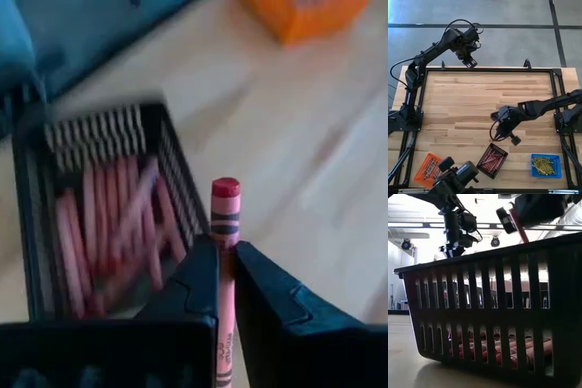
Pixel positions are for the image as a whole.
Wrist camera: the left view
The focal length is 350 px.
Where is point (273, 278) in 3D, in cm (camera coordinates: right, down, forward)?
(1.8, 1.9, 7.8)

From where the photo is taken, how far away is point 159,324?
0.039m

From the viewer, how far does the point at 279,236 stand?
275mm

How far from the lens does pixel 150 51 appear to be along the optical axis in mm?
371

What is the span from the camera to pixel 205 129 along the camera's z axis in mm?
323

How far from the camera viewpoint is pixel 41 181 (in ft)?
0.842

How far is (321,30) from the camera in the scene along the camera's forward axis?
1.234 ft

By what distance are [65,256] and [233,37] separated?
0.943 ft

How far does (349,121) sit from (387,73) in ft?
0.275

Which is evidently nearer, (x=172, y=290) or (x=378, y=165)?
(x=172, y=290)

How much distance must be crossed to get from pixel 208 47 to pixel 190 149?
0.136 metres

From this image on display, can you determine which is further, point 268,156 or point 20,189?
point 268,156

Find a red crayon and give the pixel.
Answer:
(224, 215)

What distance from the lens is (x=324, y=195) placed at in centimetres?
29.3

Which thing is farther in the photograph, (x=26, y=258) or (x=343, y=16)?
(x=343, y=16)

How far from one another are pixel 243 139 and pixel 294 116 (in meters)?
0.058

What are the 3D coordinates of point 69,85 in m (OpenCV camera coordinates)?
(-0.123, -0.107, 0.346)

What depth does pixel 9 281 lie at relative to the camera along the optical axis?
0.256 m
